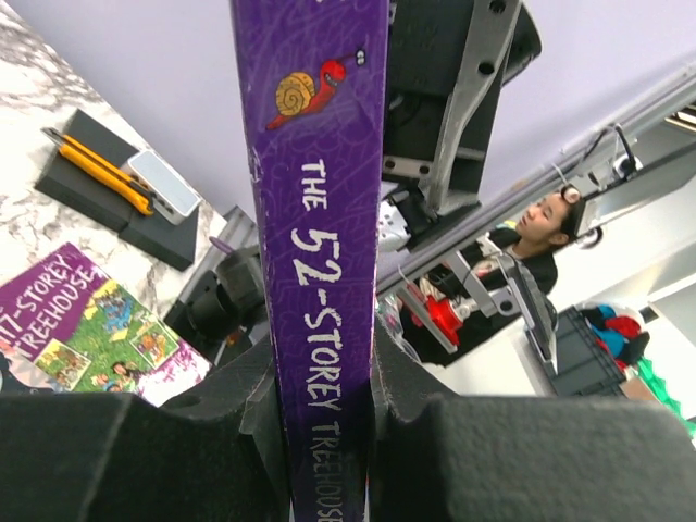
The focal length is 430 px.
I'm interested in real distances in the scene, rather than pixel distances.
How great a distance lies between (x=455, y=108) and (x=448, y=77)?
40 millimetres

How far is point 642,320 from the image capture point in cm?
249.0

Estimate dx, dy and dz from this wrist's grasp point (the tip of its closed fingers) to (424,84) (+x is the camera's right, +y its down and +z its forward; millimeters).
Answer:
(45, -116, 76)

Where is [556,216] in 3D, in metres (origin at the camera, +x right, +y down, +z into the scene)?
(0.747, -0.180, 1.548)

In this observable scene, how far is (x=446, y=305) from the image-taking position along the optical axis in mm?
1530

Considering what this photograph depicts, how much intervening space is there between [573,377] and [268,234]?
256.4cm

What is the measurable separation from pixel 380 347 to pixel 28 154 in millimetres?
570

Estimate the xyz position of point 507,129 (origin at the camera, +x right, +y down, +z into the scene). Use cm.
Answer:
(27.1, -23.8, 73.9)

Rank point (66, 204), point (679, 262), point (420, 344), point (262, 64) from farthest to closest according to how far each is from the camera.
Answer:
point (679, 262) > point (420, 344) > point (66, 204) > point (262, 64)

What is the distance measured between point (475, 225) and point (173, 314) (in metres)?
0.54

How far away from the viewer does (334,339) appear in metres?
0.08

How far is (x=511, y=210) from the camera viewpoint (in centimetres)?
77.9

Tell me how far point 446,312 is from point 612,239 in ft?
4.78

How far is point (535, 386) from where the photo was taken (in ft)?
8.10

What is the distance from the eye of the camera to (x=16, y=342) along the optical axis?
1.149 ft

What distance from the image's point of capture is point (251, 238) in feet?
2.64

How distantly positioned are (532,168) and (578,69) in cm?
17.1

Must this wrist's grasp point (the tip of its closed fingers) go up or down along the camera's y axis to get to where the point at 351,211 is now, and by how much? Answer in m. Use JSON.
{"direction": "up", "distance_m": 0.028}

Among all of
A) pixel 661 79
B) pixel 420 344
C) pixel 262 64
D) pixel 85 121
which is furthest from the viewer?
pixel 420 344

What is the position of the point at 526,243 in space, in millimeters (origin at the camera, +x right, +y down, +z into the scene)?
(672, -89, 1629)

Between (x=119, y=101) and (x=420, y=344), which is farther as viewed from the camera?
(x=420, y=344)

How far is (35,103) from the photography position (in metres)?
0.55

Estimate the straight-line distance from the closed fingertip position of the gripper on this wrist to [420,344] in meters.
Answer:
1.49

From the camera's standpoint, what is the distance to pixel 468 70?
7.86 inches

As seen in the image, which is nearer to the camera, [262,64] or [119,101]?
[262,64]

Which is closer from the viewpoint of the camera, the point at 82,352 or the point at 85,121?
the point at 82,352

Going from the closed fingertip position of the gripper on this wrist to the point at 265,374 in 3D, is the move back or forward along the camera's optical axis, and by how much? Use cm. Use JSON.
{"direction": "back", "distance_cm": 6.0}
